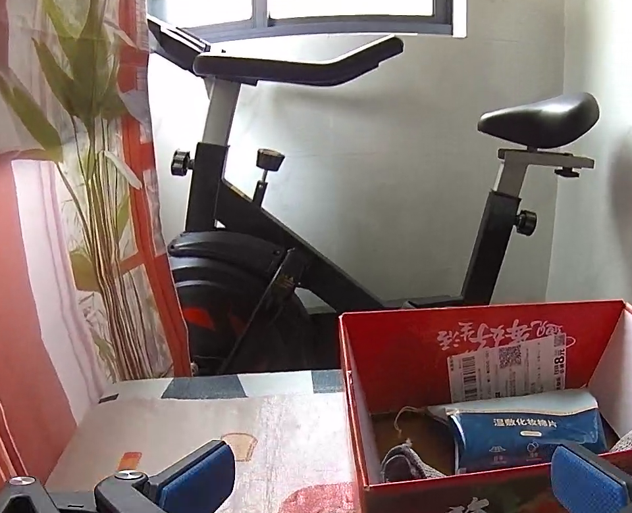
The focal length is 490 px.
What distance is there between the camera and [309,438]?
475 mm

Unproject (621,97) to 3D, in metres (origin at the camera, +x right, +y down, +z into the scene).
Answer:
(0.603, -0.354, 0.833)

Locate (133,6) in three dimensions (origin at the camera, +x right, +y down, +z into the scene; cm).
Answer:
(-29.5, -39.6, 66.3)

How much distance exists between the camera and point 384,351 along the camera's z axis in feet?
1.504

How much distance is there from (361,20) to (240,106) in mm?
400

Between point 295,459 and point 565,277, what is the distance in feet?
3.245

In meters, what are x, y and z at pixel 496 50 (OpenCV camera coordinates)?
(0.424, -0.530, 1.096)

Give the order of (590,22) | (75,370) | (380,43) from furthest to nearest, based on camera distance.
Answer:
(590,22) > (380,43) > (75,370)

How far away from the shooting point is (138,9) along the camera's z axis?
68.2 cm

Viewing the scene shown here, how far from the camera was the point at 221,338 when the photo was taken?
1.011m

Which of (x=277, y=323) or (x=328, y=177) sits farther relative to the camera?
(x=328, y=177)

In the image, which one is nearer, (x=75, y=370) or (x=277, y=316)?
(x=75, y=370)

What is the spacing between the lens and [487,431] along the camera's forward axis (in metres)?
0.367

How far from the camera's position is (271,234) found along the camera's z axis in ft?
3.170

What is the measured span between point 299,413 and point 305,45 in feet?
3.032

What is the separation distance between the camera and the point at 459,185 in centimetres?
119.3

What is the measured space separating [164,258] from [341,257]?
54.1 cm

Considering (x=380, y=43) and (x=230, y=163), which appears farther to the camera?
(x=230, y=163)

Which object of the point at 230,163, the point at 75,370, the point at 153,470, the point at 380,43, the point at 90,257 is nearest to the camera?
the point at 153,470

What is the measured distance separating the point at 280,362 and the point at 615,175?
2.673 feet

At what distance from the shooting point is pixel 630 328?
1.395 feet

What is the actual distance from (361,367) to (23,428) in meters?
0.348

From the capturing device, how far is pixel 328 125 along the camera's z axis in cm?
117.1
